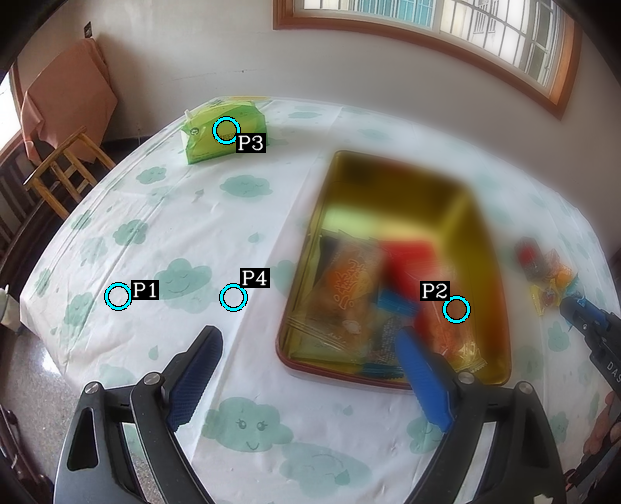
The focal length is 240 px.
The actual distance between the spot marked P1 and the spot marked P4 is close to 13.6 cm.
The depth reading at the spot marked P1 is 19.3 cm.
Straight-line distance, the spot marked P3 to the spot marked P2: 36.6 cm.
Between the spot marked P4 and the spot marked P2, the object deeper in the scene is the spot marked P4.
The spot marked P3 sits 30.2 cm from the camera.
